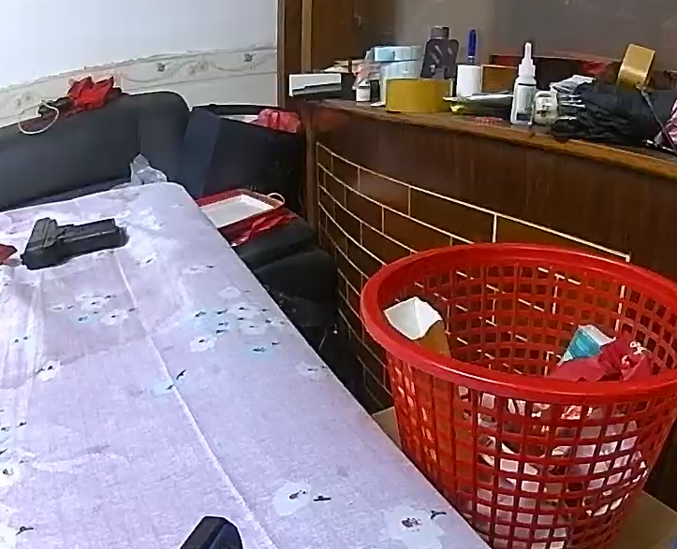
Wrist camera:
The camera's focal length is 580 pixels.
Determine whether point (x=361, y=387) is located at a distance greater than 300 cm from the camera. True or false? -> False
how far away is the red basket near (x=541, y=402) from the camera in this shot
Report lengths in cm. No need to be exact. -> 23 cm
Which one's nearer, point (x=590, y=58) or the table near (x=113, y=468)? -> The table near (x=113, y=468)
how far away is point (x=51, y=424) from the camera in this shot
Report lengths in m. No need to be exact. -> 0.29 m
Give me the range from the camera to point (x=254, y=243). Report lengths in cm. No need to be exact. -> 126 cm
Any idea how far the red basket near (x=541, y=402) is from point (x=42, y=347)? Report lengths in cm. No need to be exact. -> 34 cm
